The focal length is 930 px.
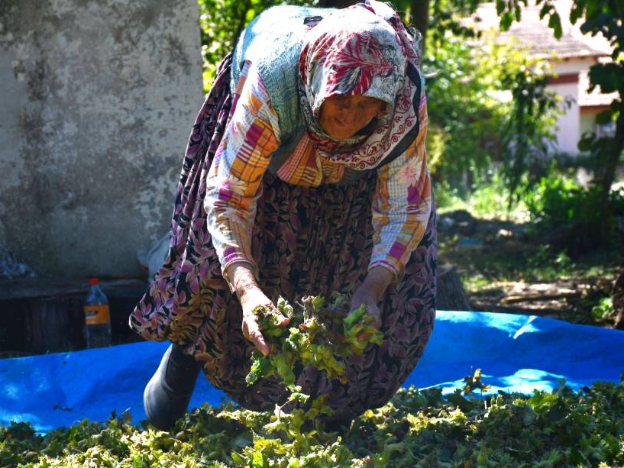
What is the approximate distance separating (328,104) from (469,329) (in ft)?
7.84

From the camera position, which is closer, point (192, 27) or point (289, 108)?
point (289, 108)

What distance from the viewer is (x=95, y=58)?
5.71 metres

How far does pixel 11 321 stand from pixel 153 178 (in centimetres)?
123

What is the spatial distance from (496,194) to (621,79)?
22.6ft

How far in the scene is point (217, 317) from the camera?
3.08 meters

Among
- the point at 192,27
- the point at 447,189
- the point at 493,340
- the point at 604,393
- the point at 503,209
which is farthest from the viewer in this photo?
the point at 447,189

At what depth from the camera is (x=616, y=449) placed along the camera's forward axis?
9.48ft

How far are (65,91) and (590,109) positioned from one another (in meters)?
24.3

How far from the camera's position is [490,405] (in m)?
3.58

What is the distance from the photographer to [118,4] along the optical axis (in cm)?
570

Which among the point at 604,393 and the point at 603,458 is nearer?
the point at 603,458

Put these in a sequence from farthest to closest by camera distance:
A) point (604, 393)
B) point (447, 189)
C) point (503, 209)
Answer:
point (447, 189)
point (503, 209)
point (604, 393)

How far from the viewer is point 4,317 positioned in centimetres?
543

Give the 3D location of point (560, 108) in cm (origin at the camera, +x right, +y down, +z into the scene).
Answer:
(647, -327, 2441)

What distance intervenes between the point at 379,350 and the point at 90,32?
3425 mm

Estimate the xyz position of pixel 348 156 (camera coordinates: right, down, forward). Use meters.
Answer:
(0.11, -0.23, 2.75)

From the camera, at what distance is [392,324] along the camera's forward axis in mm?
3119

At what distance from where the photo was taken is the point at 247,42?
2974 mm

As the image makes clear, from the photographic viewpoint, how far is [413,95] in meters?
2.74

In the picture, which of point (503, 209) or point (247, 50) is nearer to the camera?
point (247, 50)

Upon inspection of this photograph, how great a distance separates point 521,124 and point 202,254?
718 centimetres

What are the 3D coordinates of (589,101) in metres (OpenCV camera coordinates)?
(8.20, -3.91, 27.83)
